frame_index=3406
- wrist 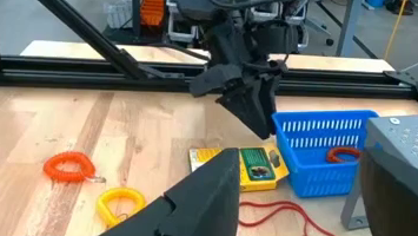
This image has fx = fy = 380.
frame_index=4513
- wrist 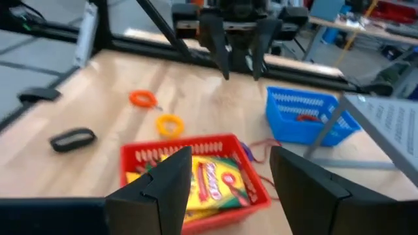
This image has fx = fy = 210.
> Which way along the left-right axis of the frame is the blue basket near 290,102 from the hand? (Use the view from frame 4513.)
Right
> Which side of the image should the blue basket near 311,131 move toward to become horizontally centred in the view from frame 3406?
Left
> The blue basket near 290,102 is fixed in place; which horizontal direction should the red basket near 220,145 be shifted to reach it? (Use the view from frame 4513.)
Right
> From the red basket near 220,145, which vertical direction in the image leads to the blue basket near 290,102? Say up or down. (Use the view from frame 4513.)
Up
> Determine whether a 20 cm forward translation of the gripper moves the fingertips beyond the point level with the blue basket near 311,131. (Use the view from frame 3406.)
No
